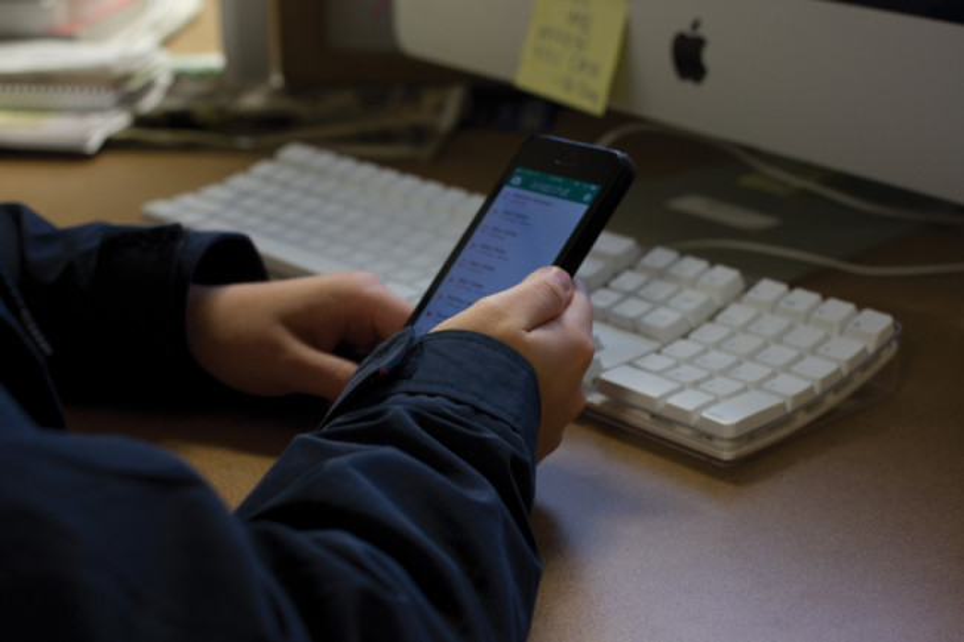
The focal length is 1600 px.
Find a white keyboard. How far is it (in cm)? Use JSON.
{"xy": [641, 298], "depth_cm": 75.8}
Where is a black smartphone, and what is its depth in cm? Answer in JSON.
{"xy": [530, 223], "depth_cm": 71.3}
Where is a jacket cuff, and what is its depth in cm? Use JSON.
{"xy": [451, 377], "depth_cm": 60.2}
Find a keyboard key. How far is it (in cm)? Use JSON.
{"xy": [740, 414], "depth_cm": 67.1}
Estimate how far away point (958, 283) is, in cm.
83.9
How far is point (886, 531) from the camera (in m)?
0.64
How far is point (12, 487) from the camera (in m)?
0.47
